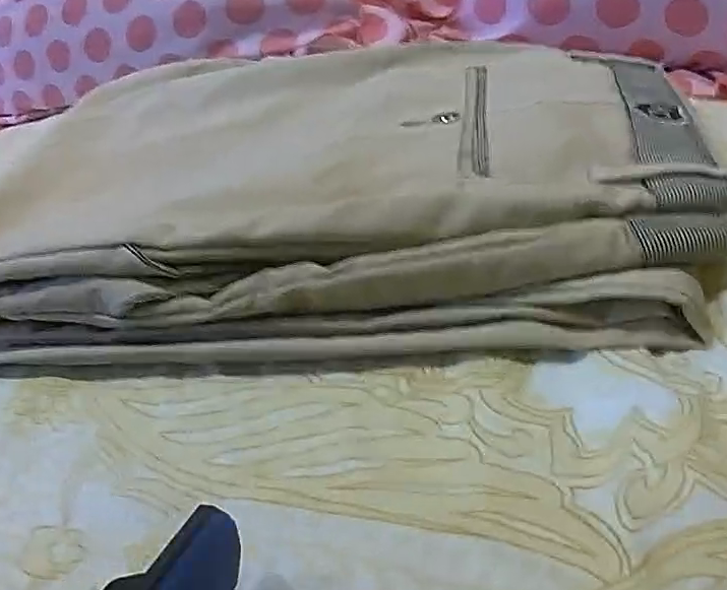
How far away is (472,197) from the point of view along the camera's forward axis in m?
0.169

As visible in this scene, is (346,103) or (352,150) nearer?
(352,150)

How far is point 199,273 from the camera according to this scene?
174 mm

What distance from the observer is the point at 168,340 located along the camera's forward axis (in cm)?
17.8

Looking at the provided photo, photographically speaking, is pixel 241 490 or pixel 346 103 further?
pixel 346 103

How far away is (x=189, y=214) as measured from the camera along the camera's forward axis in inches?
7.07

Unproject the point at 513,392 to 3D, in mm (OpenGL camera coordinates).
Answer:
(37, -24, -151)

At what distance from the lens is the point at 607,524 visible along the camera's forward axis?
0.387 feet

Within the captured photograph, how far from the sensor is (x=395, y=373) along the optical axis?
164mm

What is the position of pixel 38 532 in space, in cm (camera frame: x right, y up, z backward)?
(-8.4, -5.6, -13.4)

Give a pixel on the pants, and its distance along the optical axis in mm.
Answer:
(319, 216), 169 mm

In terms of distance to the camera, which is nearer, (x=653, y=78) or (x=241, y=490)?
(x=241, y=490)

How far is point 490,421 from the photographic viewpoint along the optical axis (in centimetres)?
14.6

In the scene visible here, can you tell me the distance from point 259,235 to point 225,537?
85mm

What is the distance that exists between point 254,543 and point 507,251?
0.096 meters

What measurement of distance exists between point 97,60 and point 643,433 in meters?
0.488

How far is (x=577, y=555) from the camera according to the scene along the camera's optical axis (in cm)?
11.4

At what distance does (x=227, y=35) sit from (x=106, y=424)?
1.147ft
